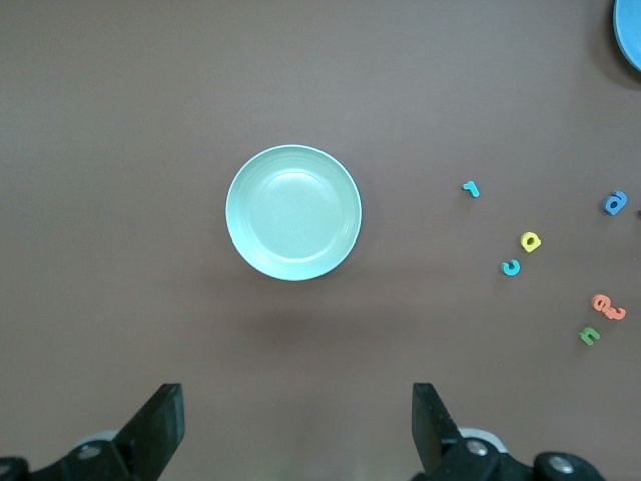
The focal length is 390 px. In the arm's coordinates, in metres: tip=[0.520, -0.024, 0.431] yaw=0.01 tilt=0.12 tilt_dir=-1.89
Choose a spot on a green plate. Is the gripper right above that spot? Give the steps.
Green plate: at (292, 199)
Going straight down, the gripper lands at: (327, 229)
Gap right in the picture ≈ -0.051 m
Gap up in the picture ≈ 0.046 m
Picture right, in the arm's axes = (cos(yaw), sin(yaw)) = (cos(0.01), sin(0.01)) = (1.000, 0.010)
Picture up, in the arm's axes = (-sin(yaw), cos(yaw)) = (-0.010, 1.000)
Move = gap right × picture right + gap up × picture up = -0.051 × (1.000, 0.010) + 0.046 × (-0.010, 1.000) = (-0.051, 0.045) m
Goal = tip + move = (0.520, -0.024) + (-0.051, 0.045) = (0.469, 0.021) m
Length of the move = √((-0.051)² + 0.045²) = 0.068 m
Lined up (within 0.02 m)? 0.068 ≥ 0.02, so no
